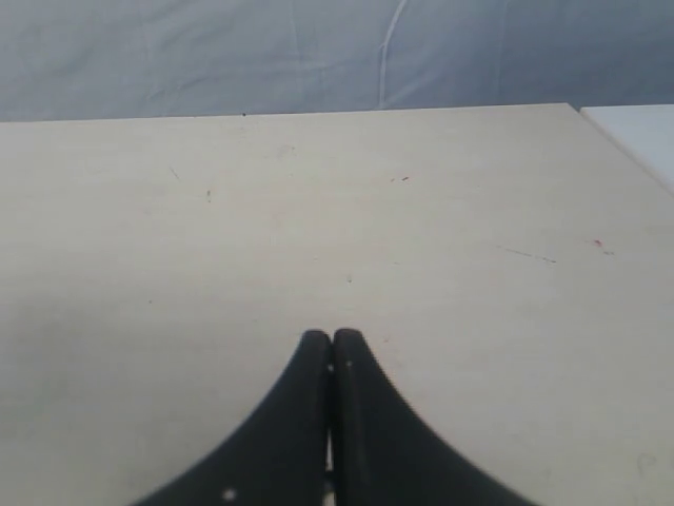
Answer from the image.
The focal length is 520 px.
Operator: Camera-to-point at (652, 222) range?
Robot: About 18.4 in
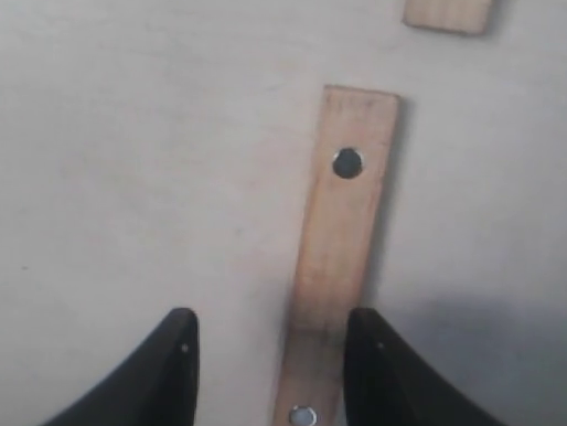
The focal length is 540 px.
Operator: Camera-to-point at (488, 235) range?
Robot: About 5.5 in
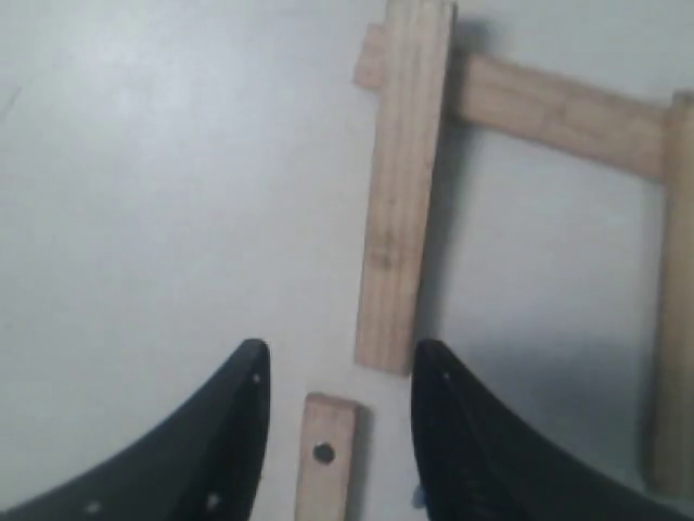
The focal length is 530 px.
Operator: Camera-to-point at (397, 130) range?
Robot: About 5.6 in
